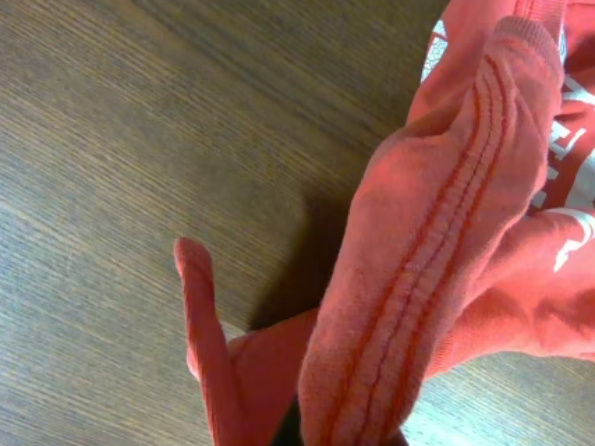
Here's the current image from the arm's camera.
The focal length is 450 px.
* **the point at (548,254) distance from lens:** 20.0 cm.
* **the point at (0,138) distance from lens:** 21.3 cm.
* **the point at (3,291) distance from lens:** 22.2 cm.
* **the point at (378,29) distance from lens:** 21.4 cm.
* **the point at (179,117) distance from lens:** 21.5 cm.
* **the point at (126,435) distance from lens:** 23.5 cm.
